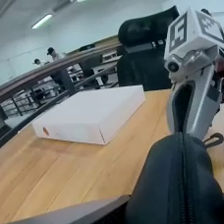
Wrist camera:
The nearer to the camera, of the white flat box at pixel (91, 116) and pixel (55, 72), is the white flat box at pixel (91, 116).
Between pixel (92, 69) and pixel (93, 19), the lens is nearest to pixel (92, 69).
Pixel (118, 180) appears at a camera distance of 0.25 meters.
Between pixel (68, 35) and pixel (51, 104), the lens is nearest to pixel (51, 104).
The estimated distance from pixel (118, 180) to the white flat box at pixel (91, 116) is 0.18 meters.
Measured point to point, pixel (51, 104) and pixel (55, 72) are 0.22 meters apart.
